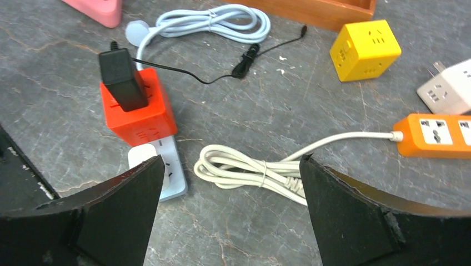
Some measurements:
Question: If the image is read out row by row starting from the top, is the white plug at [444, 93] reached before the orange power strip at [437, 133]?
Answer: yes

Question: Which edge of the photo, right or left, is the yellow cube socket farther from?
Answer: left

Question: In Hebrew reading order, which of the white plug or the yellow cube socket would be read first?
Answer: the white plug

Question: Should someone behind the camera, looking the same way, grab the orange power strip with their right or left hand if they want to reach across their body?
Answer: left

